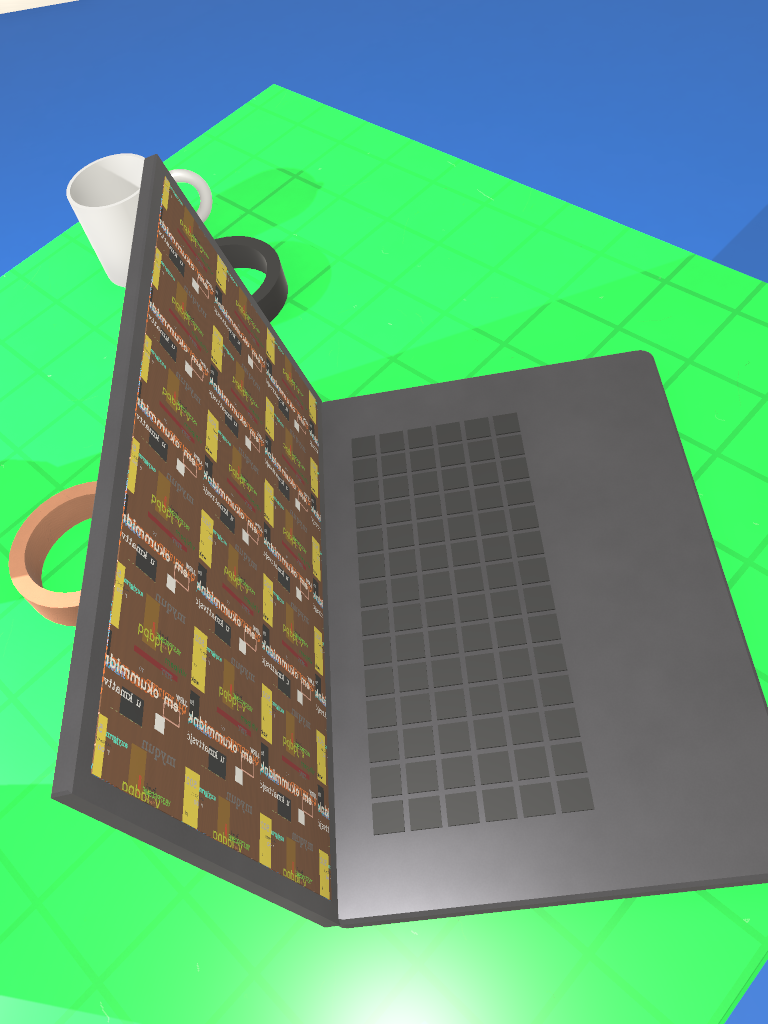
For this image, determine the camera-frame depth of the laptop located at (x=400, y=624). 54.4 centimeters
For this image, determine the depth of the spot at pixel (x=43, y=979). 47.6 centimeters
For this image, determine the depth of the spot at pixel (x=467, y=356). 67.5 centimeters
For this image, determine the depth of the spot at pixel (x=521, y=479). 59.0 centimeters
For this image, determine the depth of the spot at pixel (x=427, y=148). 82.8 centimeters
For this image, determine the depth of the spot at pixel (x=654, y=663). 50.5 centimeters
